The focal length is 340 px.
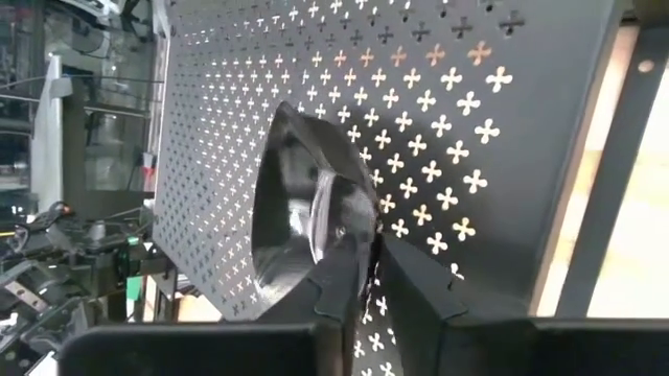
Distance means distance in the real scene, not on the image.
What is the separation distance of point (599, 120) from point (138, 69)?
13.595ft

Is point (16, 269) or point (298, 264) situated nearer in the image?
point (298, 264)

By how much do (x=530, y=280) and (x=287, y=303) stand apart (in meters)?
0.072

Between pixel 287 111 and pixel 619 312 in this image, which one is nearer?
pixel 287 111

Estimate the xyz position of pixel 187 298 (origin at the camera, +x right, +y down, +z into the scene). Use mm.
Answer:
(-275, 198, 604)

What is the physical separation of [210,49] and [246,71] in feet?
0.186

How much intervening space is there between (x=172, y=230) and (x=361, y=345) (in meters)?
0.215

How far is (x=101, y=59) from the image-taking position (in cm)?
335.4

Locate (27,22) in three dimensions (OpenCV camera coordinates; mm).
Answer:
(-2576, -1356, 2762)

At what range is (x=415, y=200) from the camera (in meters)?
0.124

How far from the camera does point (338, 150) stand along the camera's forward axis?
115mm

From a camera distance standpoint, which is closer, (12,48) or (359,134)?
(359,134)

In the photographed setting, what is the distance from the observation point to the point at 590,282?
7.65 inches

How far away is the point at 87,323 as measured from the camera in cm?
37.2

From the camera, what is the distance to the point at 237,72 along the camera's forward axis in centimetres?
21.4

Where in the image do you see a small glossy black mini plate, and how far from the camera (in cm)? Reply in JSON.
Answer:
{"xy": [304, 198], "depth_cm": 12.9}

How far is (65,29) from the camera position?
3174 mm

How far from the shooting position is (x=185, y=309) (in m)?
0.607
